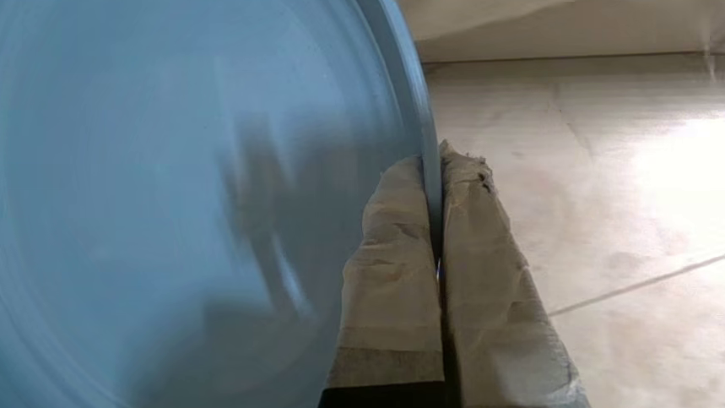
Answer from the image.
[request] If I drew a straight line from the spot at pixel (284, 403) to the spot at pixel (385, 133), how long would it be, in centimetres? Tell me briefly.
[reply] ~9.1 cm
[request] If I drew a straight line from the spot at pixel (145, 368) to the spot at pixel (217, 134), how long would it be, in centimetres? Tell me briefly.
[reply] ~8.7 cm
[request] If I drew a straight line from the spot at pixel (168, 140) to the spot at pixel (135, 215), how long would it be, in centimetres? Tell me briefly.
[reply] ~3.0 cm
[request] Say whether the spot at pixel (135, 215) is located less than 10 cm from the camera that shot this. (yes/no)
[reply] no
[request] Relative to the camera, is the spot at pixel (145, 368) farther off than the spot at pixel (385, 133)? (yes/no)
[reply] yes
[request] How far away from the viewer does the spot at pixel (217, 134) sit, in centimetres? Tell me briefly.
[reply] Around 16.9 cm.
